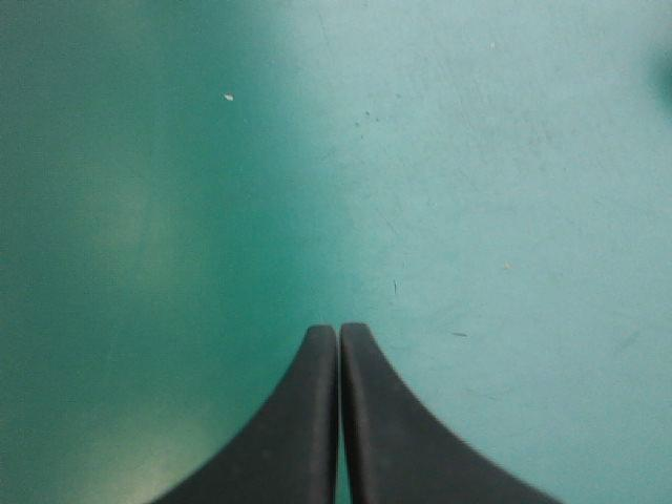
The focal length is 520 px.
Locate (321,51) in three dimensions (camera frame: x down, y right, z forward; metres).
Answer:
(-0.148, -0.009, 0.443)

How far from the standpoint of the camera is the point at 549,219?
0.35 m

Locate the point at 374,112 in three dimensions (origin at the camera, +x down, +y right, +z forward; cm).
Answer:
(-8.9, 3.3, 40.9)

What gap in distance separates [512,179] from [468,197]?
3.5cm

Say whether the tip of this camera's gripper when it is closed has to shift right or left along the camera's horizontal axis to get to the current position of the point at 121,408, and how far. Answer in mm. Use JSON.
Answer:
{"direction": "left", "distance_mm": 134}

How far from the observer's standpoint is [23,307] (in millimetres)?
368

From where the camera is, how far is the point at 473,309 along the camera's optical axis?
13.11 inches

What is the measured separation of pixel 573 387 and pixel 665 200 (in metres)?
0.15

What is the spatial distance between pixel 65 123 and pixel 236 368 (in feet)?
0.86

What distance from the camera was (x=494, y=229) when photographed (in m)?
0.35

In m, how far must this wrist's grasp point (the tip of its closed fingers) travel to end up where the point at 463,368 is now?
0.22

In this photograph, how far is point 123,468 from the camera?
314mm

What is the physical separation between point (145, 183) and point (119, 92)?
9.9cm

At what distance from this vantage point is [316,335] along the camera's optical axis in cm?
11.0

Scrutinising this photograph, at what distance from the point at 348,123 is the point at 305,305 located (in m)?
0.15

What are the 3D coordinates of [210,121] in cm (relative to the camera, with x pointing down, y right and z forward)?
(-8.5, -9.9, 42.3)

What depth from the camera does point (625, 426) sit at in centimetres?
29.6

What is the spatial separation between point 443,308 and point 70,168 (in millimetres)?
307

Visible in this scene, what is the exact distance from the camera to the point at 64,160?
1.380ft

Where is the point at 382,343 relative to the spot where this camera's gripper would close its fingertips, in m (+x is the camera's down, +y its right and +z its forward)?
(0.043, 0.031, 0.209)

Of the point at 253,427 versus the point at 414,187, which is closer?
the point at 253,427

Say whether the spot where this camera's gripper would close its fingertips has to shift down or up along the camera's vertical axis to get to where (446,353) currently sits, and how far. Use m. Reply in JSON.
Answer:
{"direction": "down", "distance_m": 0.047}

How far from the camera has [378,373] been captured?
92 millimetres

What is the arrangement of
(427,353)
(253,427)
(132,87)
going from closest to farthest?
(253,427), (427,353), (132,87)

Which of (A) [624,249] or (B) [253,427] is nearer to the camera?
(B) [253,427]

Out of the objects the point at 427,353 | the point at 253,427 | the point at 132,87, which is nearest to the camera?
the point at 253,427

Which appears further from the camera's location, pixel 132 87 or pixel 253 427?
pixel 132 87
